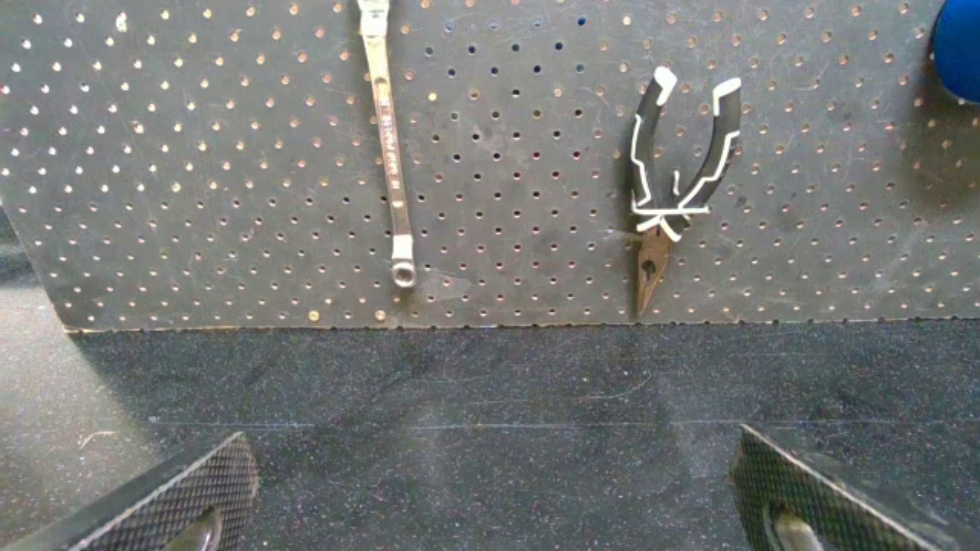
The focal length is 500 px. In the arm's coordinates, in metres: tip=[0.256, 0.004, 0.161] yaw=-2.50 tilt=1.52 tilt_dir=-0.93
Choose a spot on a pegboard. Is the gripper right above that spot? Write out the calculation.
Pegboard: at (201, 184)
Where the gripper would land: below the picture
Offset right in the picture ~ -0.206 m
Offset up in the picture ~ 0.246 m
Picture right, in the arm's axes = (cos(yaw), sin(yaw)) = (cos(-2.50), sin(-2.50)) = (-0.801, -0.598)
Picture up, in the arm's axes = (-sin(yaw), cos(yaw)) = (0.598, -0.801)
Move = offset right * picture right + offset up * picture up = -0.206 * (-0.801, -0.598) + 0.246 * (0.598, -0.801) = (0.312, -0.074) m
Goal = tip + move = (0.256, 0.004) + (0.312, -0.074) = (0.568, -0.070) m
Length of the move = sqrt(0.312**2 + (-0.074)**2) = 0.321 m
Lined up (within 0.02 m)? 0.321 >= 0.02, so no
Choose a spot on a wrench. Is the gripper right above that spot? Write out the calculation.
Wrench: at (391, 146)
Where the gripper would land: below the picture
Offset right in the picture ~ -0.070 m
Offset up in the picture ~ 0.238 m
Picture right, in the arm's axes = (cos(yaw), sin(yaw)) = (cos(-2.50), sin(-2.50)) = (-0.801, -0.598)
Picture up, in the arm's axes = (-sin(yaw), cos(yaw)) = (0.598, -0.801)
Move = offset right * picture right + offset up * picture up = -0.070 * (-0.801, -0.598) + 0.238 * (0.598, -0.801) = (0.198, -0.149) m
Goal = tip + move = (0.256, 0.004) + (0.198, -0.149) = (0.454, -0.145) m
Length of the move = sqrt(0.198**2 + (-0.149)**2) = 0.248 m
Lined up (within 0.02 m)? 0.248 >= 0.02, so no
